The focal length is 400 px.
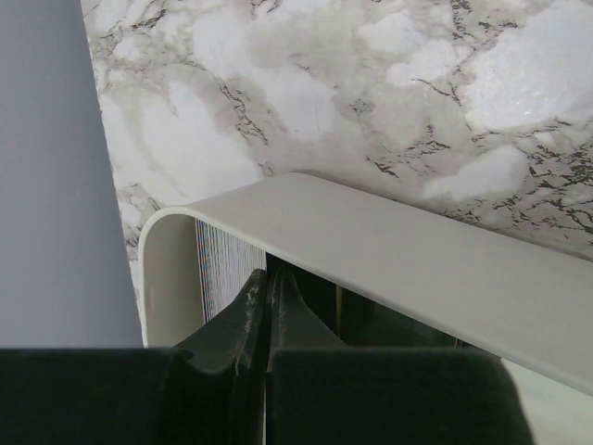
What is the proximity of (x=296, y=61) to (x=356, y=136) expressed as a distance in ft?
0.149

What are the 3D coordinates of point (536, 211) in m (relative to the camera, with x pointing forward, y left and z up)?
(0.152, -0.091, 0.004)

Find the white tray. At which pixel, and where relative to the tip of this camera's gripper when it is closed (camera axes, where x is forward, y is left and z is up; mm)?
[415, 249], offset (-17, -48, 12)

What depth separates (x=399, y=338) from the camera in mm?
174

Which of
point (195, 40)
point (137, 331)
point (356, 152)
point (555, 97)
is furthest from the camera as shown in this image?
point (137, 331)

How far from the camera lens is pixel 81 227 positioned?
1.070 feet

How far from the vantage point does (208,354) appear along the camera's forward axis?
0.238 ft

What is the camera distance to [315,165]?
19.8 centimetres

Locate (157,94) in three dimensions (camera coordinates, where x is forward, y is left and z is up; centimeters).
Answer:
(24.2, 8.4, 7.8)

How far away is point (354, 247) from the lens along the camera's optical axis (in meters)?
0.129

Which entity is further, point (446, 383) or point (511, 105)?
point (511, 105)

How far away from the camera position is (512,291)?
0.115 meters

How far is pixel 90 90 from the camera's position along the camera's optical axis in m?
0.314

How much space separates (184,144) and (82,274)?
6.72 inches

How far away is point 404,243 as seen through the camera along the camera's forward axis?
135 mm

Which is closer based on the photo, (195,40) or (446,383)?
(446,383)

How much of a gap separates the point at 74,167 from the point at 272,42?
0.209 m

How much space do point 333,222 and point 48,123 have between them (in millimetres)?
257
